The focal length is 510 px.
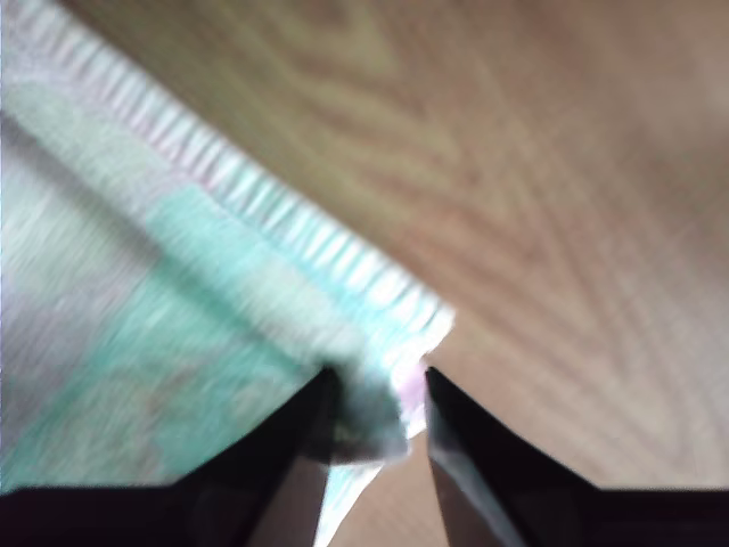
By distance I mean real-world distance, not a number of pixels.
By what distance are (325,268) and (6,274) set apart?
0.283 feet

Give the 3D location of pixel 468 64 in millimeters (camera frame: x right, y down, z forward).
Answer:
(29, -64, 156)

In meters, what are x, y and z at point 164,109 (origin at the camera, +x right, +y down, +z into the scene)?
(-0.058, -0.047, 0.146)

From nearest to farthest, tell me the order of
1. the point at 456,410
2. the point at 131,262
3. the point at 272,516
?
the point at 272,516, the point at 456,410, the point at 131,262

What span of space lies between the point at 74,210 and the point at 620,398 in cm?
17.1

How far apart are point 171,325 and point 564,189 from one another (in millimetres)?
124

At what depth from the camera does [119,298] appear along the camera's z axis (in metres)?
0.144

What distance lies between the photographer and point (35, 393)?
0.143 meters

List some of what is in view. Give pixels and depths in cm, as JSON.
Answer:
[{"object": "towel", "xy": [137, 319], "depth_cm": 14.5}]

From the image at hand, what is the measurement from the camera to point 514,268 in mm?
160

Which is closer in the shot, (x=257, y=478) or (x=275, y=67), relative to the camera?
(x=257, y=478)

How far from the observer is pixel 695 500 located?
0.181 feet

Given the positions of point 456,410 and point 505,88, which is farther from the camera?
point 505,88

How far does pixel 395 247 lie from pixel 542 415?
70mm

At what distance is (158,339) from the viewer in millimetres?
146

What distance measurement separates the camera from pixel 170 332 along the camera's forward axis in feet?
0.480

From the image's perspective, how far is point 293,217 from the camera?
0.490ft

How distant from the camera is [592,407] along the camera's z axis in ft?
0.536
